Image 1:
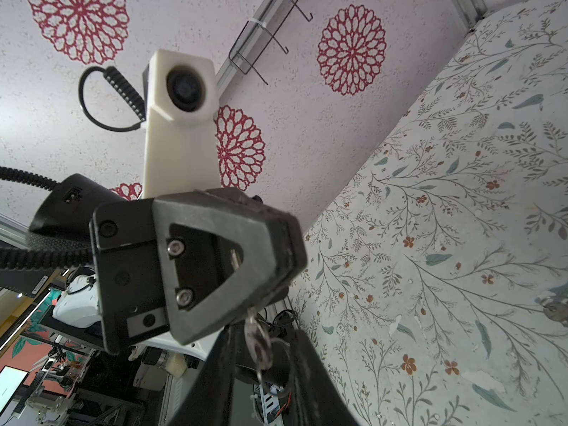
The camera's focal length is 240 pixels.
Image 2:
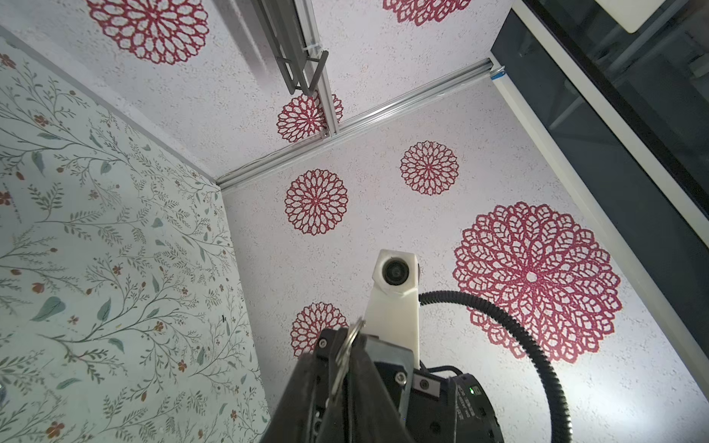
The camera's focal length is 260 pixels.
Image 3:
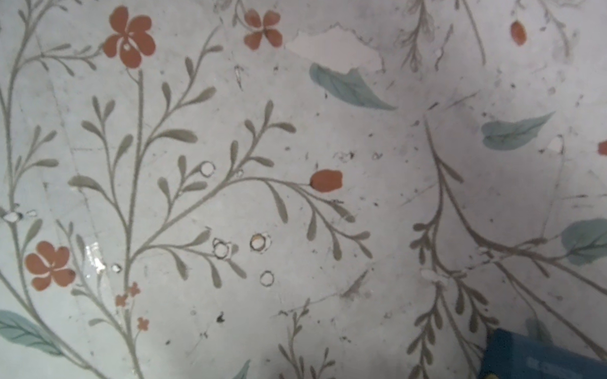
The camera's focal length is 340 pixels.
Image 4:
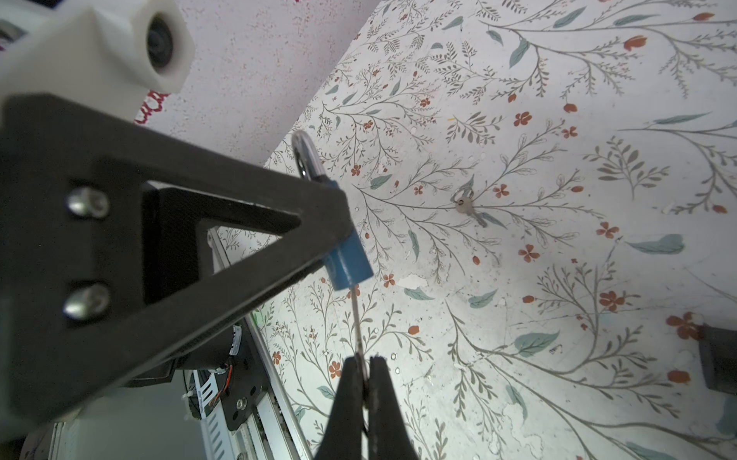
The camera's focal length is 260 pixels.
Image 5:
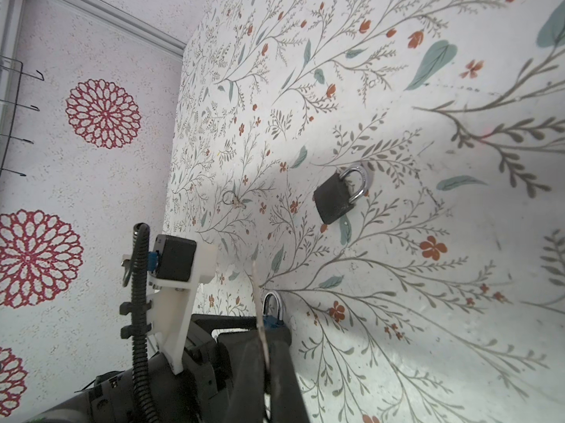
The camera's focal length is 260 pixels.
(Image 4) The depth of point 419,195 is 301 mm.
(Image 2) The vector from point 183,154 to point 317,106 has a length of 388 mm.
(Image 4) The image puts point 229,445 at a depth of 308 mm.
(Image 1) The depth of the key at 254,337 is 91 mm.
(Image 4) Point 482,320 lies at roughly 223 mm from the camera.
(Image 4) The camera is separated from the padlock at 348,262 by 91 mm.
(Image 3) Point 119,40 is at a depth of 122 mm.
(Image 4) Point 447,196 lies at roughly 283 mm from the camera.
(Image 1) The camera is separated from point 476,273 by 314 mm.
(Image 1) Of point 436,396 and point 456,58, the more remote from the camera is point 456,58.
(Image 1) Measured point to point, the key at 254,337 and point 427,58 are 760 mm apart.
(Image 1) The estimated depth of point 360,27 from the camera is 554 mm.
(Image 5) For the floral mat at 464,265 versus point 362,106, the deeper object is point 362,106.
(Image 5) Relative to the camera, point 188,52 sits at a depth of 682 mm.
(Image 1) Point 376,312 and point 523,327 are 157 mm apart.
